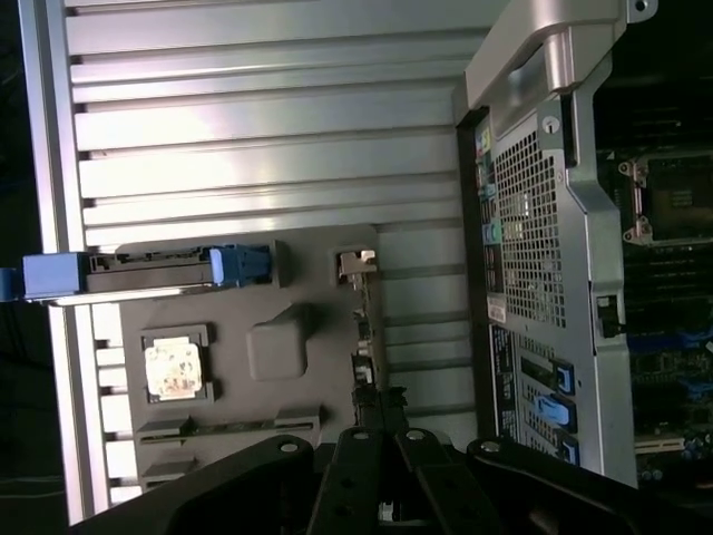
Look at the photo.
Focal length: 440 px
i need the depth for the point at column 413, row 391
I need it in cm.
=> Roughly 37.6 centimeters.
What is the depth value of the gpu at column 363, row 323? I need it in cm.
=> Roughly 29.9 centimeters.
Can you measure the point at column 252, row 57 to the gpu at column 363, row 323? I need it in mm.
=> Roughly 244 millimeters.
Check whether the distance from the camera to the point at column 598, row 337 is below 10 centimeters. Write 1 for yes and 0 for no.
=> 0
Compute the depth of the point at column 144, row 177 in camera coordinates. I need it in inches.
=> Roughly 14.5 inches.
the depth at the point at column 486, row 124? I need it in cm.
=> Roughly 32.8 centimeters.
